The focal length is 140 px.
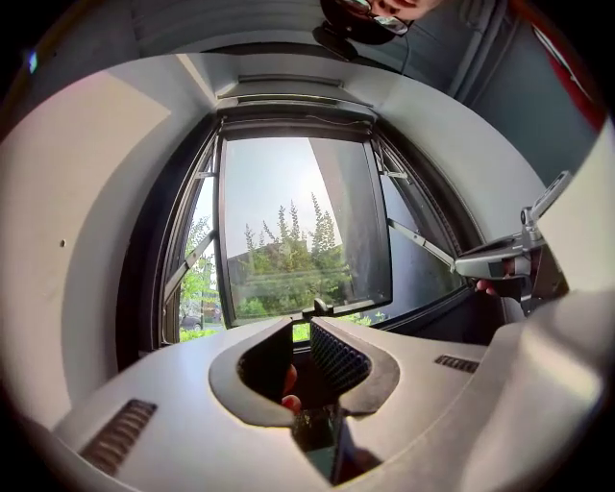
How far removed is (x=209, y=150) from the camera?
1.256ft

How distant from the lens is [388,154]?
492 mm

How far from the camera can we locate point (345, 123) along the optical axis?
0.511 meters

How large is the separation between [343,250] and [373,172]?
0.387 meters

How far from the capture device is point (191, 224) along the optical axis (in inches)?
13.35

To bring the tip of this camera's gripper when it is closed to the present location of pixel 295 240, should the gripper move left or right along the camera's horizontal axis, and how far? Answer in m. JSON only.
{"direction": "left", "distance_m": 0.046}

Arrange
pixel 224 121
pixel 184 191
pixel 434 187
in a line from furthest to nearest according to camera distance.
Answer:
1. pixel 224 121
2. pixel 434 187
3. pixel 184 191

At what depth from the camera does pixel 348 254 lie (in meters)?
0.576

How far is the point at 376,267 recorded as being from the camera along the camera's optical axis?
1.990 feet

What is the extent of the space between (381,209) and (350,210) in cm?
14.5

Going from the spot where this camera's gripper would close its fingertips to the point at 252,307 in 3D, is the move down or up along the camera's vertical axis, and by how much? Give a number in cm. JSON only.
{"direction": "down", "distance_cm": 17.4}

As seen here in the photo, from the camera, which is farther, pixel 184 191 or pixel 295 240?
pixel 295 240

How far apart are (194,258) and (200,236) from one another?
3.27 inches

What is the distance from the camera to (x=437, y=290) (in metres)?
0.395

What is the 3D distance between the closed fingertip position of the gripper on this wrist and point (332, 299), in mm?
490

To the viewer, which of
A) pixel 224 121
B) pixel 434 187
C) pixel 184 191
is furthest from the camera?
pixel 224 121

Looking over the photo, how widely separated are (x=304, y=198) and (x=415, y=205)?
41.7 cm

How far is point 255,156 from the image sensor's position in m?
0.507

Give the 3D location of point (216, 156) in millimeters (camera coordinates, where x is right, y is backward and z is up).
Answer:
(-335, -444, 343)

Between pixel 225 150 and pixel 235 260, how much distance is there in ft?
1.464

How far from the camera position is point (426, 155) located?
0.362 m

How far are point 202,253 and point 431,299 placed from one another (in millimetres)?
795

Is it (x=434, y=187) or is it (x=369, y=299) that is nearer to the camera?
(x=434, y=187)

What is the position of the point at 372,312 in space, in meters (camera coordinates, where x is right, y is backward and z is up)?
(0.342, -0.670, -0.339)

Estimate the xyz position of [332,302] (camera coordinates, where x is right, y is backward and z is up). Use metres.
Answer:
(0.111, -0.564, -0.225)

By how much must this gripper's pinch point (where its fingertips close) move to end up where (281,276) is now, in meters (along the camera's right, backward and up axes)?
(-0.099, -0.417, -0.055)

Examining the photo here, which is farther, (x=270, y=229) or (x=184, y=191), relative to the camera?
(x=270, y=229)
